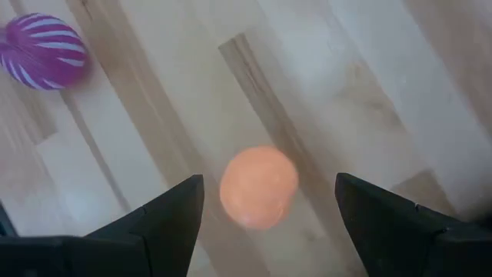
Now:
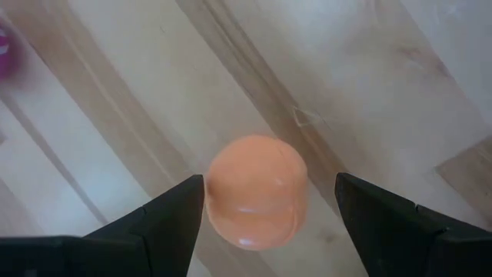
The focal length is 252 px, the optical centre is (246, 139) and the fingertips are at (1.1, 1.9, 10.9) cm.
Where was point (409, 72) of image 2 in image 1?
[375, 119]
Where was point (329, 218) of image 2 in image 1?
[311, 221]
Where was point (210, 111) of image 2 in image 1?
[231, 128]
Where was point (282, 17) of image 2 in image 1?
[292, 70]
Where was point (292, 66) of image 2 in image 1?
[296, 104]
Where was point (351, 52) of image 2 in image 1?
[338, 101]
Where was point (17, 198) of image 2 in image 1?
[56, 186]
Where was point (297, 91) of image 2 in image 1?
[297, 122]
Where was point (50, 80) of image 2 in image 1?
[108, 91]
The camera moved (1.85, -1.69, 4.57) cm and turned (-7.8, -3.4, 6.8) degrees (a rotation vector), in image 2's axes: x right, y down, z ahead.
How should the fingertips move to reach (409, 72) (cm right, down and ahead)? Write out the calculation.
In image 1: (375, 119)
Lens distortion: small
Without the rotation = (375, 119) rotated by (7.8, 3.4, -6.8) degrees = (392, 66)
Disparity in x = 392 - 409 = -17 px
Pixels from centre = 392 - 246 = 146 px
Depth = (focal length * move right - pixels from centre * move ahead) / disparity = (252 * 1.85 - 146 * 4.57) / (-17) = (466.2 - 667.22) / (-17) = -201.02 / (-17) = 11.8 cm
Right of the camera = (x - centre x) * depth / focal length = (409 - 246) * 11.8 / 252 = 7.6 cm
Down from the camera = (y - centre y) * depth / focal length = (72 - 139) * 11.8 / 252 = -3.1 cm
From the fingertips = (right, down, depth) - fingertips = (7.6, -3.1, 11.8) - (1.1, 1.9, 10.9) = (6.5, -5.0, 0.9) cm
Between the fingers? no
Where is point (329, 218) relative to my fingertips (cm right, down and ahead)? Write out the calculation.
In image 1: (311, 221)
Lens distortion: small
Without the rotation = (311, 221) rotated by (7.8, 3.4, -6.8) degrees = (332, 177)
Disparity in y = 177 - 218 = -41 px
Pixels from centre = 177 - 139 = 38 px
Depth = (focal length * move down - pixels from centre * move ahead) / disparity = (252 * (-1.69) - 38 * 4.57) / (-41) = (-425.88 - 173.66) / (-41) = -599.54 / (-41) = 14.6 cm
Right of the camera = (x - centre x) * depth / focal length = (329 - 246) * 14.6 / 252 = 4.8 cm
Down from the camera = (y - centre y) * depth / focal length = (218 - 139) * 14.6 / 252 = 4.6 cm
From the fingertips = (right, down, depth) - fingertips = (4.8, 4.6, 14.6) - (1.1, 1.9, 10.9) = (3.7, 2.7, 3.7) cm
Between the fingers? no
